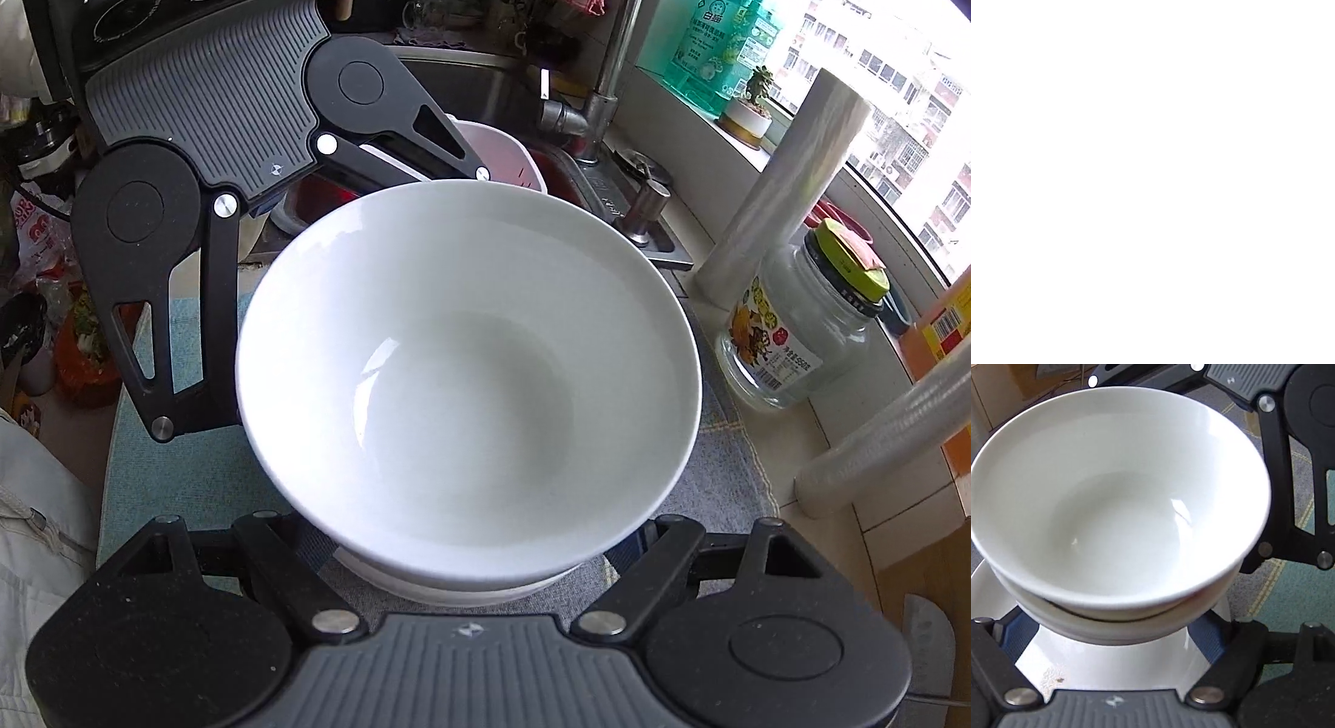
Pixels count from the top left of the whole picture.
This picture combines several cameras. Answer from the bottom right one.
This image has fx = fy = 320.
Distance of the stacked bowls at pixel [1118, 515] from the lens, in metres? 0.15 metres.
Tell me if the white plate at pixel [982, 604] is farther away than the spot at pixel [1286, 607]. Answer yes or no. No.
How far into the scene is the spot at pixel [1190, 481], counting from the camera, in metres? 0.14 metres.
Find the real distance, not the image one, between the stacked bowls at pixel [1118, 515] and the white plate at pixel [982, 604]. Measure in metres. 0.13 metres.
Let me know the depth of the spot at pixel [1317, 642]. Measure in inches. 4 inches.
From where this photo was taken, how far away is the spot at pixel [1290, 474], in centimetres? 12 centimetres.
